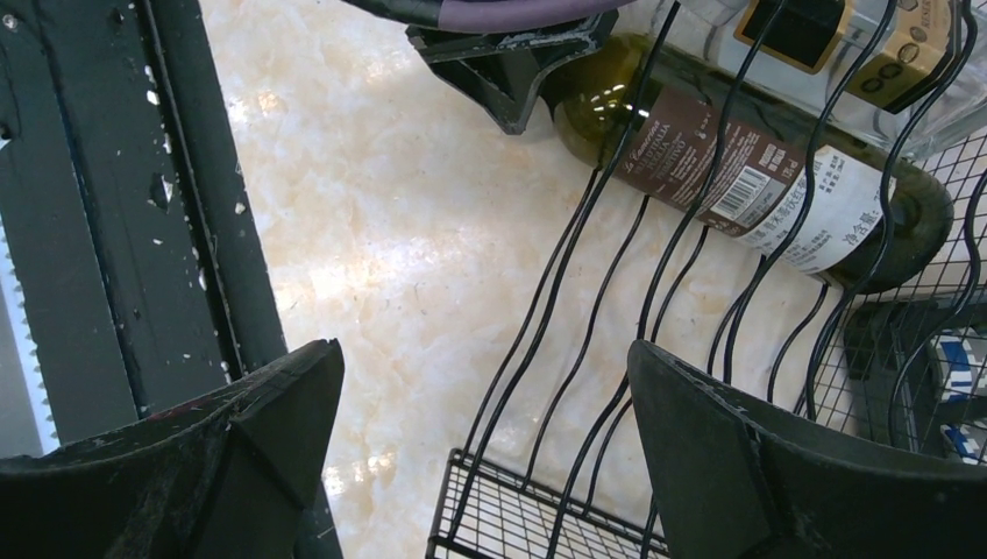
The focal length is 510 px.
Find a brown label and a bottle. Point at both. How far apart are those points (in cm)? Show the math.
Brown label: at (899, 76), depth ~ 25.9 cm
Bottle: at (752, 204), depth ~ 25.9 cm
Gap across the image ~ 10.2 cm
Depth gap = 25.9 - 25.9 = 0.0 cm
Total distance = sqrt(gap across the image**2 + depth gap**2) = sqrt(10.2**2 + 0.0**2) = 10.2 cm
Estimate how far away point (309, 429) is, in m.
0.121
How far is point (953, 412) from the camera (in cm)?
27.4
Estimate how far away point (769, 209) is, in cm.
25.8
